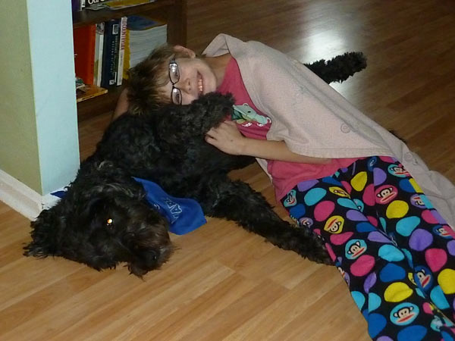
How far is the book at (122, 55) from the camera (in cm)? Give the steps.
Endpoints: (123, 17), (118, 86)
Actual size ≈ 32.3 cm
Apparent size = √((123 − 118)² + (86 − 17)²) = 69 px
Focal length ≈ 650 px
Distance = focal length × actual size ÷ apparent size = 650 × 32.3 ÷ 69 = 304.3 cm
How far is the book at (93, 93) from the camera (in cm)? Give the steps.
Endpoints: (76, 100), (107, 90)
Actual size ≈ 14.9 cm
Apparent size = √((107 − 76)² + (100 − 90)²) = 33 px
Distance = focal length × actual size ÷ apparent size = 650 × 14.9 ÷ 33 = 293.5 cm
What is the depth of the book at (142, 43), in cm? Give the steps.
Endpoints: (130, 15), (125, 78)
Actual size ≈ 30.6 cm
Apparent size = √((130 − 125)² + (78 − 15)²) = 63 px
Distance = focal length × actual size ÷ apparent size = 650 × 30.6 ÷ 63 = 315.7 cm
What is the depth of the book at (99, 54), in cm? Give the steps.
Endpoints: (100, 23), (96, 86)
Actual size ≈ 28.8 cm
Apparent size = √((100 − 96)² + (86 − 23)²) = 63 px
Distance = focal length × actual size ÷ apparent size = 650 × 28.8 ÷ 63 = 297.1 cm
